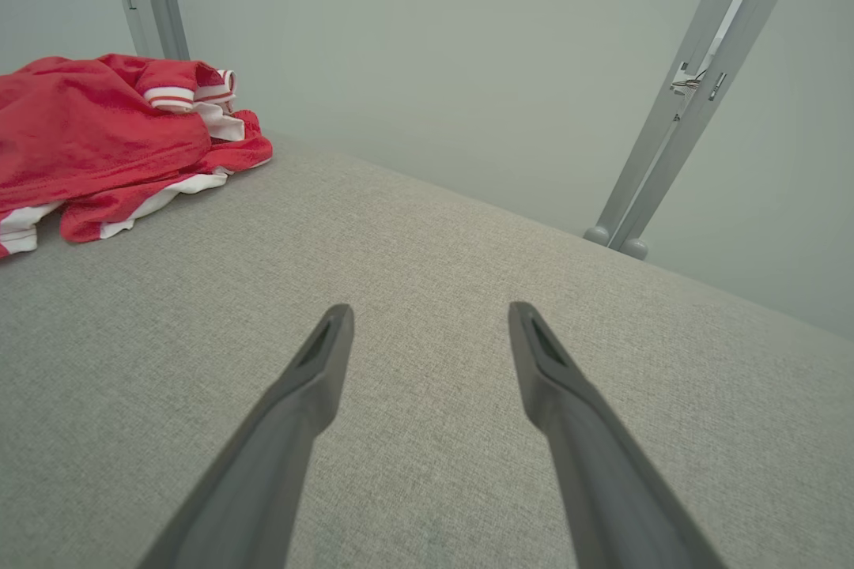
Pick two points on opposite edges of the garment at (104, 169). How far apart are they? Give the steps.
Physical span ≈ 15.3 cm
Edge pixels: (85, 60), (116, 233)
Apparent span = √((116 - 85)² + (233 - 60)²) = 176 px
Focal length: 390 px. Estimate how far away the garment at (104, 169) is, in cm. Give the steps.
Distance = focal length · physical span / apparent span = 390 · 15.3 / 176 = 33.9 cm
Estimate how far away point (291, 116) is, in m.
0.853
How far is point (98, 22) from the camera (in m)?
0.680
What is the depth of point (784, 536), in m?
0.199
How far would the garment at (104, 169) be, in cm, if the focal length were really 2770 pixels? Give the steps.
Distance = focal length · physical span / apparent span = 2770 · 15.3 / 176 = 240.8 cm
